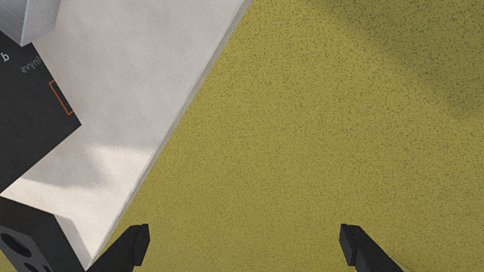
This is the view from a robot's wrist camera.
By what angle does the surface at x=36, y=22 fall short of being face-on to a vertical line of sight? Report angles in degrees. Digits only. 90
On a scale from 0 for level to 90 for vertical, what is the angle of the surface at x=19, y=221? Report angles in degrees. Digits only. 90
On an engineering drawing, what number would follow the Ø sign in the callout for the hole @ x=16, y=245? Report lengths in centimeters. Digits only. 4
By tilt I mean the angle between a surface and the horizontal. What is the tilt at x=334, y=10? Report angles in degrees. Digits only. 0
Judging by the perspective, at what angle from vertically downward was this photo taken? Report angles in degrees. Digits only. 44
